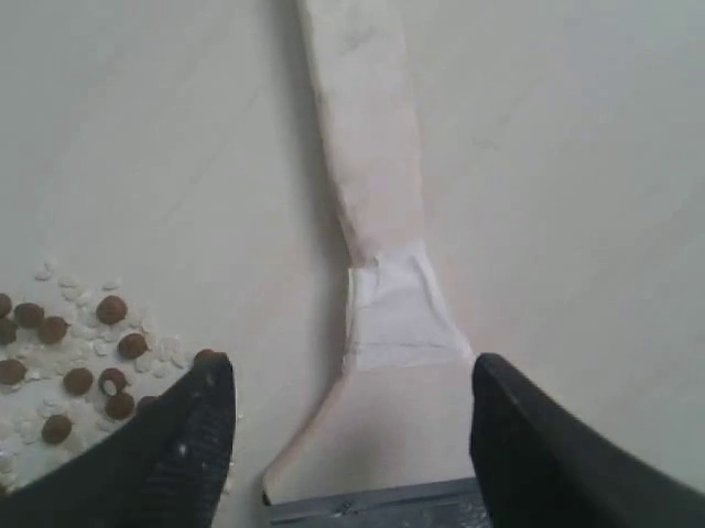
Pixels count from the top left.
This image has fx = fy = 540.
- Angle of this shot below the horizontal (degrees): 81
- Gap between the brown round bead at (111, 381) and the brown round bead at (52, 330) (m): 0.016
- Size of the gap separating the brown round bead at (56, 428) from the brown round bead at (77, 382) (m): 0.009
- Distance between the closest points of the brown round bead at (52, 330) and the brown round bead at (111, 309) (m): 0.010
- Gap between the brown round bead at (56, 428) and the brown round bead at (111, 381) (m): 0.016
